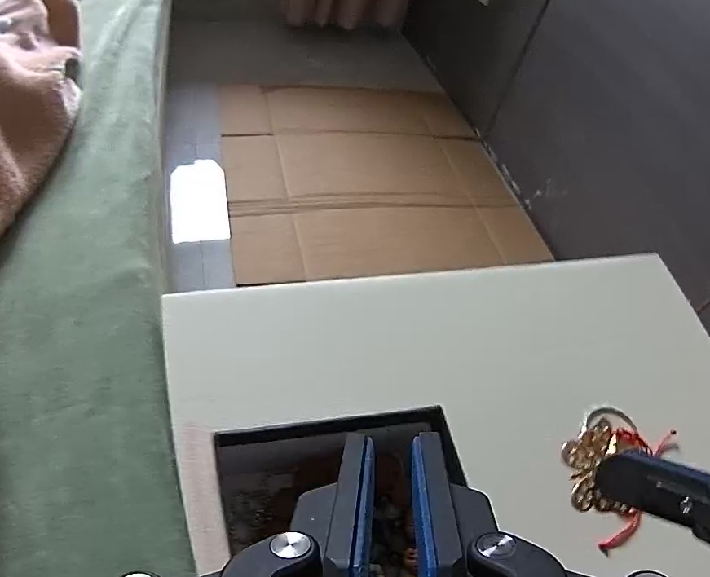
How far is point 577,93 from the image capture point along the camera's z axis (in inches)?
37.08

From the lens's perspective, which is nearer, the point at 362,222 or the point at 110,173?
the point at 110,173

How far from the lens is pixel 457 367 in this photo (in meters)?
0.310

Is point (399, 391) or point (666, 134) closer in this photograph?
point (399, 391)

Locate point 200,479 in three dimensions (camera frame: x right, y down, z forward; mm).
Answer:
(-80, 95, 233)

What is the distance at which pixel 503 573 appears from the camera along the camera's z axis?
2.75 inches

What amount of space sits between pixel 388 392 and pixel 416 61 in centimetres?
152.7

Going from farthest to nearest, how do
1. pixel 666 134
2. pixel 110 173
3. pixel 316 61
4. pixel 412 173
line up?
pixel 316 61, pixel 412 173, pixel 666 134, pixel 110 173

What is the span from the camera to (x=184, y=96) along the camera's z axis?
1.189 m

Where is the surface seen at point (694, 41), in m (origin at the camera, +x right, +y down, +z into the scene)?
(0.569, -0.438, 0.638)

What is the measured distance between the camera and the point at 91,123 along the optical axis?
38.9 cm

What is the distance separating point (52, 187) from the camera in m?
0.332

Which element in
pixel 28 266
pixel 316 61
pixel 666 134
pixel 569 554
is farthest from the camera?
pixel 316 61

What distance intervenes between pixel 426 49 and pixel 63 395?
5.258 feet

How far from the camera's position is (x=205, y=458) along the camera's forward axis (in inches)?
9.48

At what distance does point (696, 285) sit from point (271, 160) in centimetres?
89.8

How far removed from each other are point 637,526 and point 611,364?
4.91 inches

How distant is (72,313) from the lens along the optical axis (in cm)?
27.4

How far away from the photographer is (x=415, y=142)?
124.7cm

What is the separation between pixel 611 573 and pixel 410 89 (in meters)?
1.417

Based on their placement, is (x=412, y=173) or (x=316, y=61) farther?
(x=316, y=61)

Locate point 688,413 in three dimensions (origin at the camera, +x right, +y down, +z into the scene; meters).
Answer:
(0.260, 0.095, 0.321)

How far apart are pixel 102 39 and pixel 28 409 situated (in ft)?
1.480
